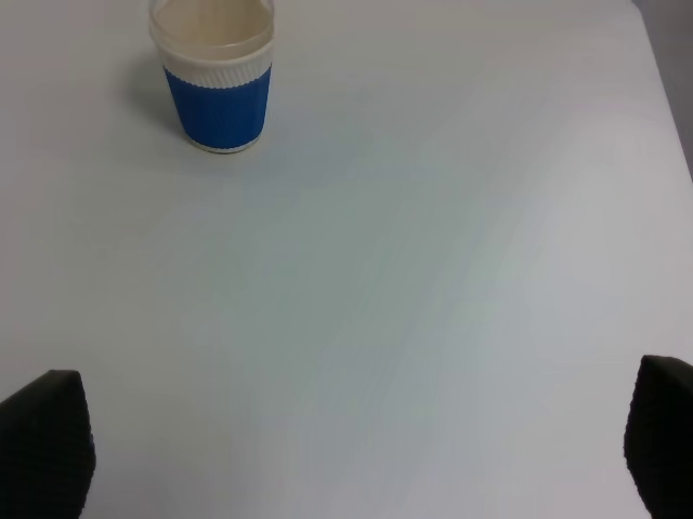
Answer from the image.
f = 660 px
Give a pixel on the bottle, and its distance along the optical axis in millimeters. Not in frame
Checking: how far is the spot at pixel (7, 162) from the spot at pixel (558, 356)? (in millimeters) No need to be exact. 298
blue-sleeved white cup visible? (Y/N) Y
